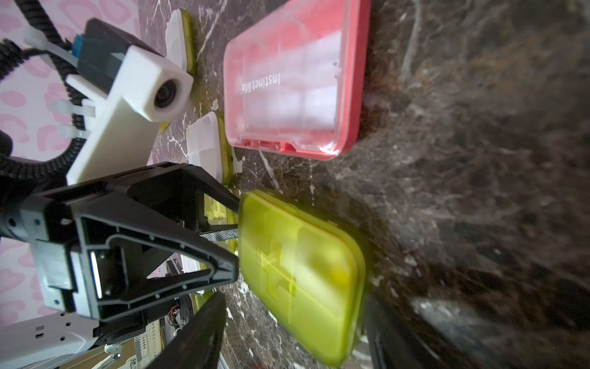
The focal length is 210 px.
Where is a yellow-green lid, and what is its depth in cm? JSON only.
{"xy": [302, 259], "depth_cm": 10.7}
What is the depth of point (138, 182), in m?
0.132
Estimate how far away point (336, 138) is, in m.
0.086
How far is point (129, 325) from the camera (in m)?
0.397
